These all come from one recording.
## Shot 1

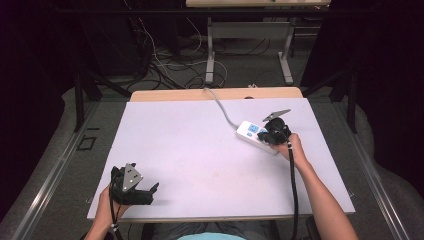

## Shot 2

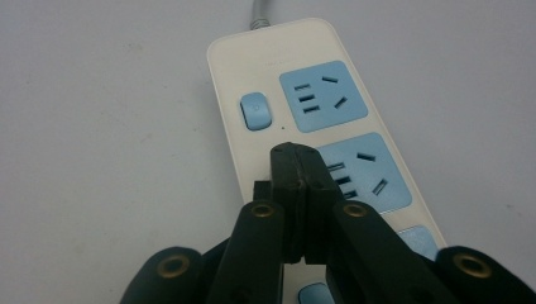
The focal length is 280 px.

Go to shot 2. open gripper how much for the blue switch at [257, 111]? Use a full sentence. In reality, the blue switch at [257, 111] is 0.5 inches wide.
